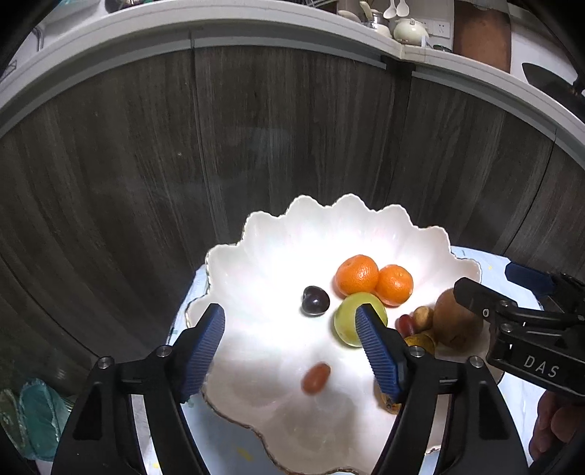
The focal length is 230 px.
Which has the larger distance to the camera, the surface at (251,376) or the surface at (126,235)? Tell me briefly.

I'd go with the surface at (126,235).

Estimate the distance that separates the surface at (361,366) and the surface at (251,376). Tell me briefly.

Approximately 9.8 centimetres.

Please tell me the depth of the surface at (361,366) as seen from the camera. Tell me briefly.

Maybe 17.7 centimetres.

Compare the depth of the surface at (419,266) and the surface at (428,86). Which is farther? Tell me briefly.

That would be the surface at (428,86).

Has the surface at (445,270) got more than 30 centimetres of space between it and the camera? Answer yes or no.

no

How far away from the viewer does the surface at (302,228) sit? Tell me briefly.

That's 25.3 centimetres.

